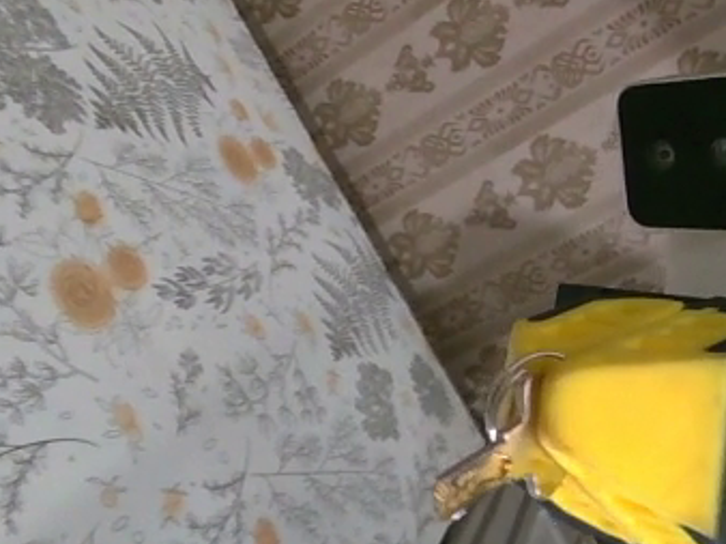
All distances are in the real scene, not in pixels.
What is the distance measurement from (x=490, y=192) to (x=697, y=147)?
523 mm

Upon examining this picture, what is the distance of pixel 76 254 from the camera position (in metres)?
0.432

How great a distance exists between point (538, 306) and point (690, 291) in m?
0.515

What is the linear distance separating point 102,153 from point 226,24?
0.261 metres

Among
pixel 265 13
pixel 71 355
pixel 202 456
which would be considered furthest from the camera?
pixel 265 13

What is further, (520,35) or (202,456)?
(520,35)

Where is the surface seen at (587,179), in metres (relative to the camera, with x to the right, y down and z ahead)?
(0.188, -0.079, 0.716)

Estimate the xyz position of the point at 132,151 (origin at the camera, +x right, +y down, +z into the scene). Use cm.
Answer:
(-14.5, -7.5, 51.1)

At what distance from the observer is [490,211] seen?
0.752 m

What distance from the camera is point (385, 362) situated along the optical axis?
66.2 centimetres

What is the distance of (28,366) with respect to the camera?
14.84 inches

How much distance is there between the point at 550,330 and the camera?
0.196 metres

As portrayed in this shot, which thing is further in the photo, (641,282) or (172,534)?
(641,282)

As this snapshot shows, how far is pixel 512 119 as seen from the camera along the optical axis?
726 mm

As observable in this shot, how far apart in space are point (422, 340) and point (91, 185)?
35.4 cm

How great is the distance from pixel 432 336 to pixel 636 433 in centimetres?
63.6

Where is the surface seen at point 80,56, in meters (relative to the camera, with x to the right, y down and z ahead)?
(-0.179, -0.135, 0.507)

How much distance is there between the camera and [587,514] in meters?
0.184

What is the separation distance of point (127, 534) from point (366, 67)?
1.636ft

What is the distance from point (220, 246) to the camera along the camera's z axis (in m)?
0.545

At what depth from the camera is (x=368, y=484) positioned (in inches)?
22.25

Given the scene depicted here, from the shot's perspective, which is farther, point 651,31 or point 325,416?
point 651,31

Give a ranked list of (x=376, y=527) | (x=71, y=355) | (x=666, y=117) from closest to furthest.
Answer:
(x=666, y=117), (x=71, y=355), (x=376, y=527)
